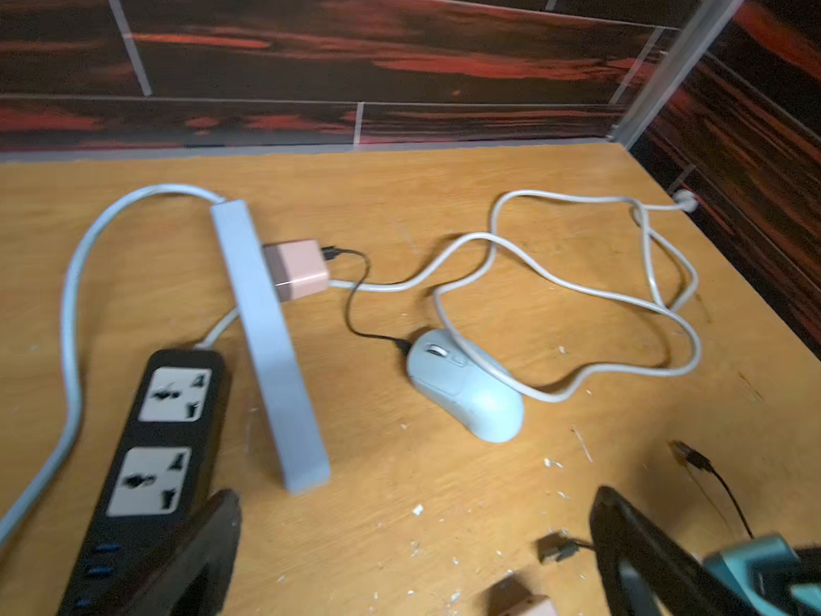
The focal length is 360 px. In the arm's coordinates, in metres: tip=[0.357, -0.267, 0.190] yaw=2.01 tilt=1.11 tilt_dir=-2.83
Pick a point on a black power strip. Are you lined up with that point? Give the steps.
Black power strip: at (160, 467)
Going straight down, the gripper lands at: (341, 549)
Error right in the picture: about -0.114 m
Error up in the picture: about 0.035 m
Picture right, in the arm's axes = (cos(yaw), sin(yaw)) = (cos(2.01), sin(2.01)) = (-0.425, 0.905)
Picture up, in the arm's axes = (-sin(yaw), cos(yaw)) = (-0.905, -0.425)
Move = error right * picture right + error up * picture up = -0.114 * (-0.425, 0.905) + 0.035 * (-0.905, -0.425) = (0.017, -0.118) m
Goal = tip + move = (0.357, -0.267) + (0.017, -0.118) = (0.374, -0.385) m
Length of the move = sqrt(0.017^2 + (-0.118)^2) = 0.119 m
Lined up (within 0.02 m)? 0.119 >= 0.02, so no
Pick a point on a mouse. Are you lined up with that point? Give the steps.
Mouse: at (464, 389)
Going straight down, the gripper lands at: (341, 549)
Error right in the picture: about 0.080 m
Error up in the picture: about 0.096 m
Picture right, in the arm's axes = (cos(yaw), sin(yaw)) = (cos(2.01), sin(2.01)) = (-0.425, 0.905)
Picture up, in the arm's axes = (-sin(yaw), cos(yaw)) = (-0.905, -0.425)
Move = error right * picture right + error up * picture up = 0.080 * (-0.425, 0.905) + 0.096 * (-0.905, -0.425) = (-0.121, 0.032) m
Goal = tip + move = (0.357, -0.267) + (-0.121, 0.032) = (0.236, -0.235) m
Length of the move = sqrt((-0.121)^2 + 0.032^2) = 0.125 m
Lined up (within 0.02 m)? 0.125 >= 0.02, so no
